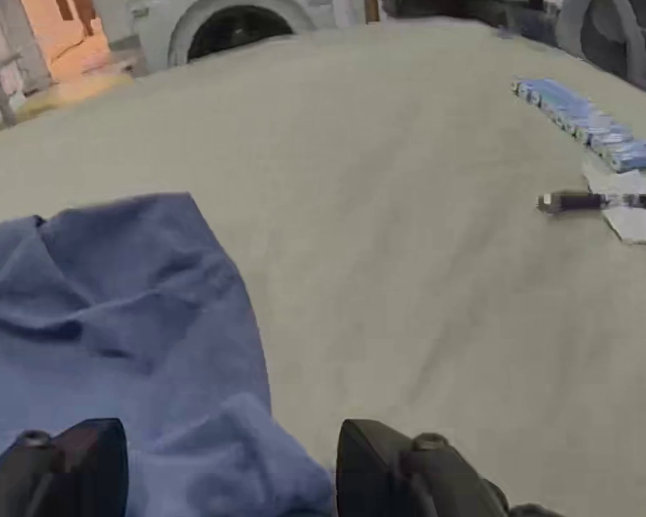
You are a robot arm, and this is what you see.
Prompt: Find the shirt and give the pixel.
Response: [69, 353]

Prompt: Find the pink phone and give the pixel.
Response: not in view

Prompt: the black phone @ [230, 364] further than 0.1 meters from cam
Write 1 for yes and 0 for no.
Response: no black phone in this image

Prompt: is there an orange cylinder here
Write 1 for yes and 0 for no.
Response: 0

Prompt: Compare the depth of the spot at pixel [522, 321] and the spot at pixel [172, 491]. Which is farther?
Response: spot at pixel [522, 321]

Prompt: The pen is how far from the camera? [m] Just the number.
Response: 0.253

